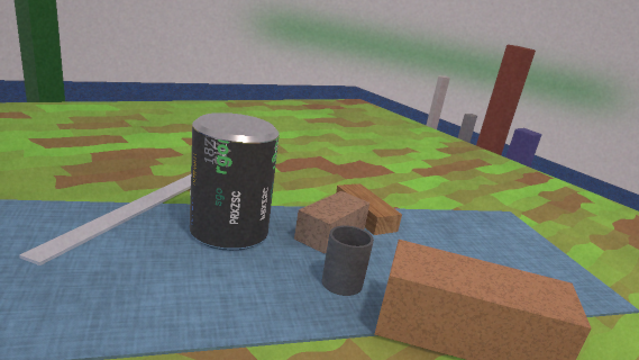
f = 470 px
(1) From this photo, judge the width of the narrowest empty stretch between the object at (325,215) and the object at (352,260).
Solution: around 3.1 centimeters
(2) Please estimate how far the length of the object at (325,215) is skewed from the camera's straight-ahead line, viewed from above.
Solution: around 32°
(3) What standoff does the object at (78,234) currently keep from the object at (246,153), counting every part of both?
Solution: around 5.1 centimeters
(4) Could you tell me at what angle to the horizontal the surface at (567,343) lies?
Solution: around 90°
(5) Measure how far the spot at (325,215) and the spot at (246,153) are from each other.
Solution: around 10.3 centimeters
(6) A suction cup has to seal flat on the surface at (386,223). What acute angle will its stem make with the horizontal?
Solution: around 0°
